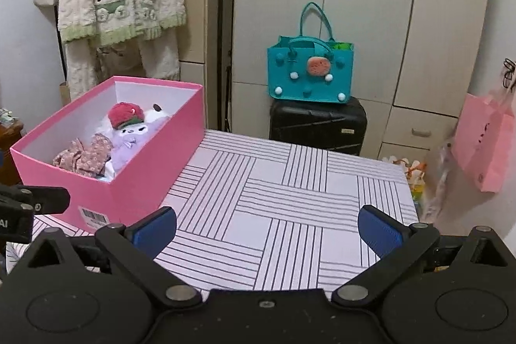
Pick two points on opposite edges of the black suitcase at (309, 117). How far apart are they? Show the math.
Real size ≈ 34.8 cm
Edge pixels: (270, 110), (366, 128)
Apparent size = √((366 - 270)² + (128 - 110)²) = 98 px
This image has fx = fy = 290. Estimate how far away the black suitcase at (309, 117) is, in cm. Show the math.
Distance = focal length · real size / apparent size = 290 · 34.8 / 98 = 103.0 cm
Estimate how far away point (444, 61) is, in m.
0.996
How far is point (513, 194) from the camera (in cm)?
62.1
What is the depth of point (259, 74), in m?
1.174
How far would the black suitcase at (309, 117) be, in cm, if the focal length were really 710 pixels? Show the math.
Distance = focal length · real size / apparent size = 710 · 34.8 / 98 = 252.1 cm
